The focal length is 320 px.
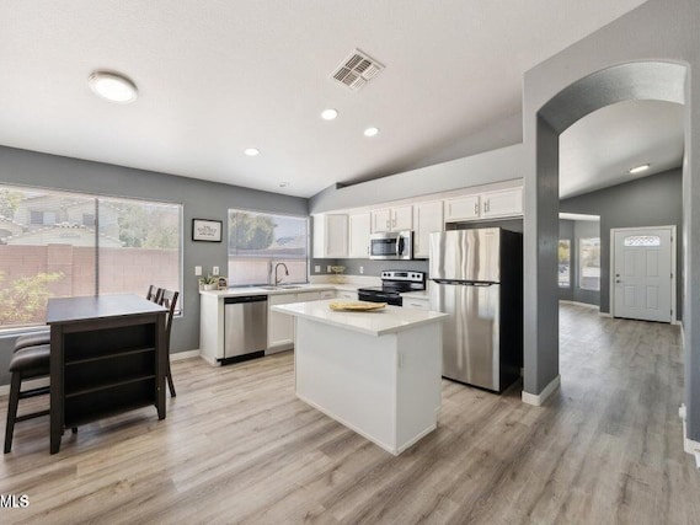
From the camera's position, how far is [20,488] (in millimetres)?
1725

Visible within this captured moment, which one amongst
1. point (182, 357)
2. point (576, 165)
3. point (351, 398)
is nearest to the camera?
point (351, 398)

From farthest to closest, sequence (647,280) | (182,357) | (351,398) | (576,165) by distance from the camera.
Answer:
(647,280)
(576,165)
(182,357)
(351,398)

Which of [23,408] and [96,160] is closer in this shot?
[23,408]

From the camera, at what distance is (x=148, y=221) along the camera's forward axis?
3.87 m

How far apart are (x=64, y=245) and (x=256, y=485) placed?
10.6ft

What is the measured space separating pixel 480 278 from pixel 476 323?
1.51 ft

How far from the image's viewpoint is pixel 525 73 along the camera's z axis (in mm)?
3048

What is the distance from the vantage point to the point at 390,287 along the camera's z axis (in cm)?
462

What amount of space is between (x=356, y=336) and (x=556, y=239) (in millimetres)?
2502

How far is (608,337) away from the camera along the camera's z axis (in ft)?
18.2

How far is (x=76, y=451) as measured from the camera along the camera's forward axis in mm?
2076

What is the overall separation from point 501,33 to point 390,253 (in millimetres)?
2622

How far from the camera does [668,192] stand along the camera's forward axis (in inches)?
265

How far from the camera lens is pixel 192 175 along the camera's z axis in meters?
4.07

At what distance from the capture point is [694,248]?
2.25m

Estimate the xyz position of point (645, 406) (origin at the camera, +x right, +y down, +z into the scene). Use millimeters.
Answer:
(2596, 1272, 2961)

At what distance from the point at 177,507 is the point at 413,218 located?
3.69m

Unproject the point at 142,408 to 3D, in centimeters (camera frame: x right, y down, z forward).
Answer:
(-174, 123, 259)

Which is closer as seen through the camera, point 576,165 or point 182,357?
point 182,357

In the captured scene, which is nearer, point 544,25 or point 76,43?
point 76,43

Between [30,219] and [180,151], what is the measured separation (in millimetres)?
1603

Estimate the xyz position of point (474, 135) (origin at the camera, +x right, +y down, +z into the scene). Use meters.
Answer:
(1.56, -1.61, 4.15)
